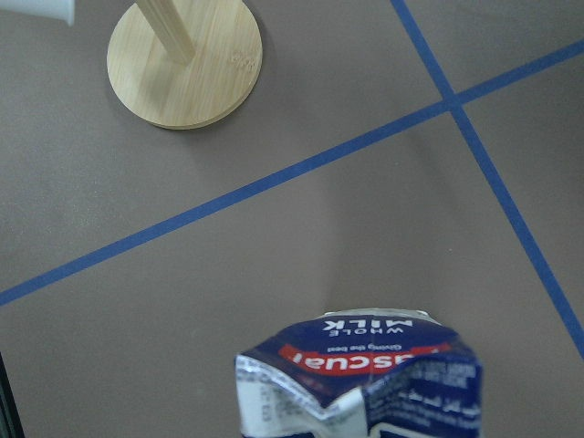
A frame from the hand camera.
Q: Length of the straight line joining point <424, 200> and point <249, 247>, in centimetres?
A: Approx. 13.8 cm
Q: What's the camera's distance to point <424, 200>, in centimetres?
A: Approx. 32.2 cm
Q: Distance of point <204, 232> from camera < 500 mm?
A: Yes
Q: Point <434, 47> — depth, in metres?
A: Approx. 0.343 m
